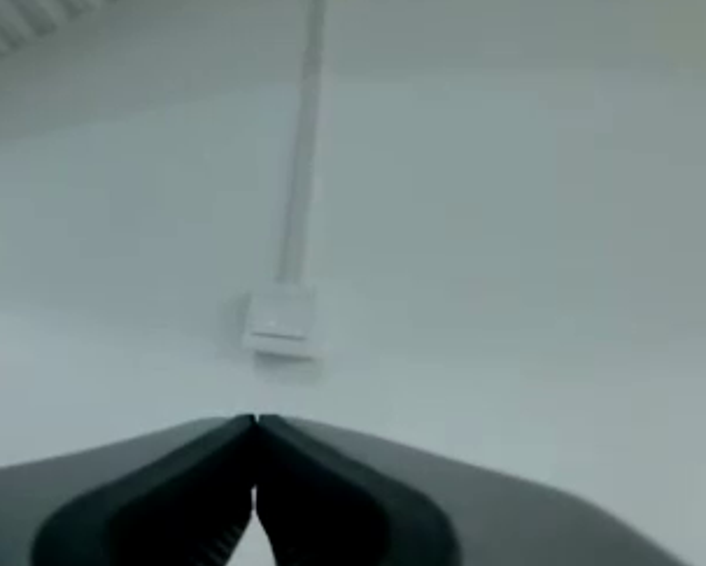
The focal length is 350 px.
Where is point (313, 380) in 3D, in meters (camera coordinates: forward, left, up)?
(0.425, 0.045, -0.119)

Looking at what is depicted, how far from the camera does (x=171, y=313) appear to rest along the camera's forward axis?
464mm

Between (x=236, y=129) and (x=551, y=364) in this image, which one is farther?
(x=236, y=129)

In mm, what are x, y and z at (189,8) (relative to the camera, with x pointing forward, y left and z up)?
(769, 441, 811)

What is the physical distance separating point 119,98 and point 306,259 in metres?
0.67

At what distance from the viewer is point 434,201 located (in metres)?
0.49

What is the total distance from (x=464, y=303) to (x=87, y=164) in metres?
0.78

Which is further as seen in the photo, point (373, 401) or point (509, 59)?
point (509, 59)

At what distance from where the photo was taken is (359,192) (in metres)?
0.50

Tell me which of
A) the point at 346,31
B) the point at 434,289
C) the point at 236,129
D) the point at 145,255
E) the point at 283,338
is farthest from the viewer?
the point at 346,31

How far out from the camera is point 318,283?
1.519 feet

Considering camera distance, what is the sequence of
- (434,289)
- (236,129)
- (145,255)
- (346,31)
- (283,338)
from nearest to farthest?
(283,338), (434,289), (145,255), (236,129), (346,31)

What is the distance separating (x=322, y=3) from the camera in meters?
0.68

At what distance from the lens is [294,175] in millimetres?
520

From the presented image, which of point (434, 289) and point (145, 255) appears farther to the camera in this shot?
point (145, 255)

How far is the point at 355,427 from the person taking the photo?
406mm

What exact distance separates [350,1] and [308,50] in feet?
0.67

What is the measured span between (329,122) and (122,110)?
51.5 centimetres

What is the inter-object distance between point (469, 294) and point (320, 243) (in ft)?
0.67

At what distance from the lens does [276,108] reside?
0.57 meters

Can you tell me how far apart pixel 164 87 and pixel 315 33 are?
1.200 feet

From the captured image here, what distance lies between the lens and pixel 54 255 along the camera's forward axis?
52.0cm

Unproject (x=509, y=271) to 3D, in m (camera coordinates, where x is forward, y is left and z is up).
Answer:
(0.449, -0.198, 0.012)
